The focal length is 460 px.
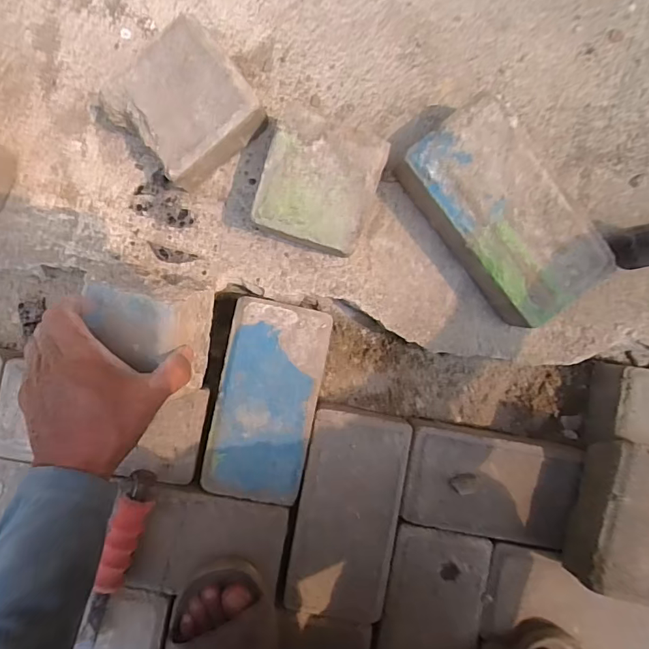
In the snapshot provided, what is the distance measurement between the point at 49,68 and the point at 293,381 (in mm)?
408

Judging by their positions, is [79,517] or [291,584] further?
[291,584]

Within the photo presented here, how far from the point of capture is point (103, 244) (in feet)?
1.608

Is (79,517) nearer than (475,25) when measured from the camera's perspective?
Yes

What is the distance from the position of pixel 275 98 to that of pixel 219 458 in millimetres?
378

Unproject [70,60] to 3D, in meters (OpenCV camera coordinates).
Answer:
(-0.260, -0.270, 0.470)

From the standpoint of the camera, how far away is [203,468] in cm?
48.3

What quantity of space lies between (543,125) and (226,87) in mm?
321

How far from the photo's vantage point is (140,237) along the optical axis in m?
0.488

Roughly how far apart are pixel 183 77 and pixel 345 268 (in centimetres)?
23.1

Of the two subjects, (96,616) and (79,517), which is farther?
(96,616)

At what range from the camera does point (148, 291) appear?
1.331 feet

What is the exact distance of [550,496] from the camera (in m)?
0.502

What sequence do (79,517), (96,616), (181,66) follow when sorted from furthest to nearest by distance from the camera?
(96,616) → (181,66) → (79,517)

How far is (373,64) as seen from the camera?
467mm

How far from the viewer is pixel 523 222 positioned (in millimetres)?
419

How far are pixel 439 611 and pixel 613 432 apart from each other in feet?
0.886

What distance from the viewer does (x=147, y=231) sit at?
1.595 feet

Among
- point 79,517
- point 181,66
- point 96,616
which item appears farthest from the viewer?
point 96,616

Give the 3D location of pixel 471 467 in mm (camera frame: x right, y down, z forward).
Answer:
(158, 154, 487)

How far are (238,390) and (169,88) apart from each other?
0.293 m

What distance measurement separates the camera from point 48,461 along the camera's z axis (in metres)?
0.331

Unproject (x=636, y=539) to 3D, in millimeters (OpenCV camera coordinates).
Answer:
(296, 204, 429)
